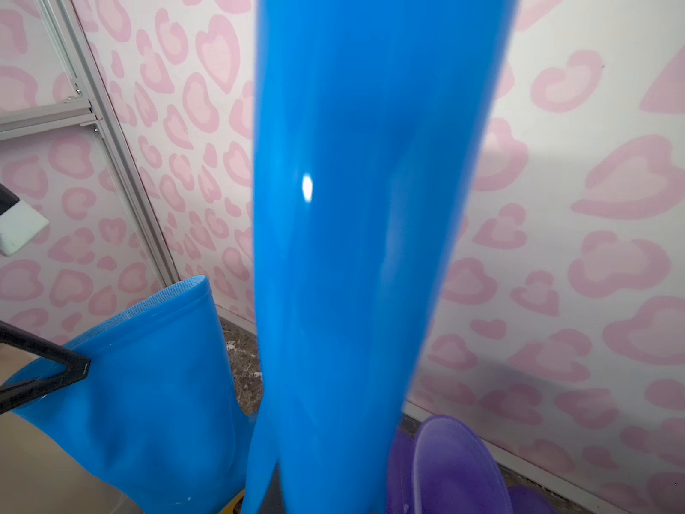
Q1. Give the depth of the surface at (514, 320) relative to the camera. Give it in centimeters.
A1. 35.0cm

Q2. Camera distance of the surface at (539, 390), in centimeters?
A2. 38.1cm

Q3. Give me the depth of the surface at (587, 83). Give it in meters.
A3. 0.236m

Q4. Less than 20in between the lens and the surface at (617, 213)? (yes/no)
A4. yes

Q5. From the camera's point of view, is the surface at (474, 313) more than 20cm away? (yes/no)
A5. yes

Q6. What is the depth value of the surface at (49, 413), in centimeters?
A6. 19.5cm

